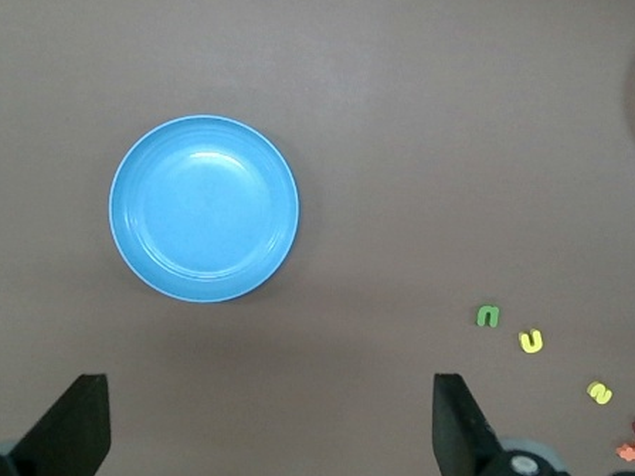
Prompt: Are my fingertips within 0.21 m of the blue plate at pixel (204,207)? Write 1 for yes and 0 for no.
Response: 0

